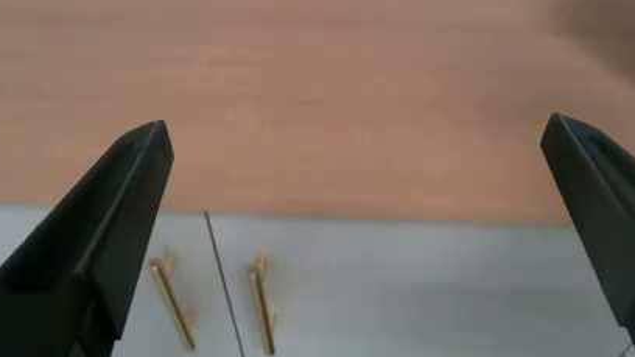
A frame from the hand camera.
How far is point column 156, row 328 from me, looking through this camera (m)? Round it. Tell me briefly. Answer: Seen from the camera, point column 156, row 328 lies at a depth of 0.52m.
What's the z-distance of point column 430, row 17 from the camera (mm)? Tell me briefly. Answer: Point column 430, row 17 has a depth from the camera of 534mm.
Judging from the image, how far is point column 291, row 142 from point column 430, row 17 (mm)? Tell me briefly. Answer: The estimated distance from point column 430, row 17 to point column 291, row 142 is 242mm.
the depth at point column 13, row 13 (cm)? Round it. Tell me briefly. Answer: Looking through the camera, point column 13, row 13 is about 55cm away.
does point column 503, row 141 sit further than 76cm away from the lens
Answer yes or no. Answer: no
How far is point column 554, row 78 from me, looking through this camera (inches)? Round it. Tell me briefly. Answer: The estimated depth of point column 554, row 78 from the camera is 18in.
